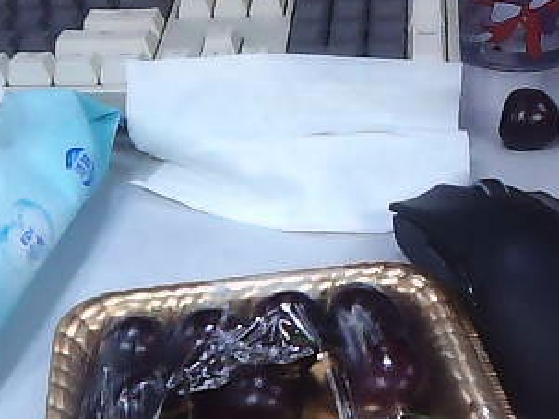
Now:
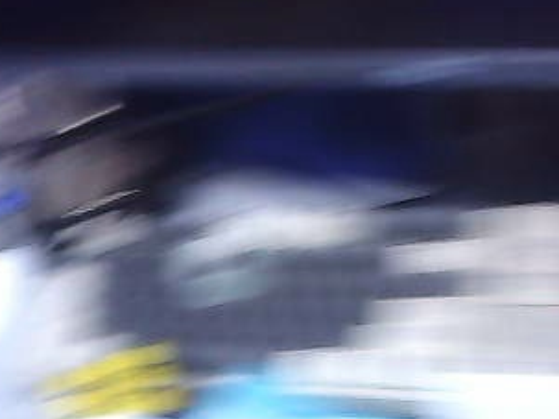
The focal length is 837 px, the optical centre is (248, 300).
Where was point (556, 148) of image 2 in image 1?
out of view
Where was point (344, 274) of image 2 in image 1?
out of view
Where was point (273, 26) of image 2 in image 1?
out of view
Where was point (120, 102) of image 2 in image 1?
out of view
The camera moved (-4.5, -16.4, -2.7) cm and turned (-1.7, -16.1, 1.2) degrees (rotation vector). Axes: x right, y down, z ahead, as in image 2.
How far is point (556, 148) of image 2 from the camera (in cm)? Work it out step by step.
In image 1: out of view, so can't triangulate
Estimated depth: about 50.5 cm
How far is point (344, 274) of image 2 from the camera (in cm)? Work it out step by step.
In image 1: out of view, so can't triangulate
Estimated depth: about 49.1 cm
